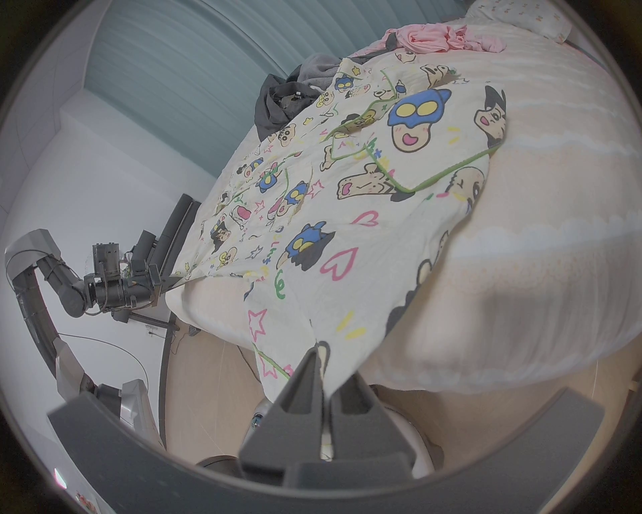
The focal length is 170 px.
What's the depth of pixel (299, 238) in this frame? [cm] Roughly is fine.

14 centimeters

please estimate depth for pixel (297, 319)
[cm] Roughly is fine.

11 centimeters

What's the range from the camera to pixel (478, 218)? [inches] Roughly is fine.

3 inches

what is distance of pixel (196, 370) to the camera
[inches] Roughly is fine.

42 inches

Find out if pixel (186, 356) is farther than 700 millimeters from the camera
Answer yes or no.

Yes

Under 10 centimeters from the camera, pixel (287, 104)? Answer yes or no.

No

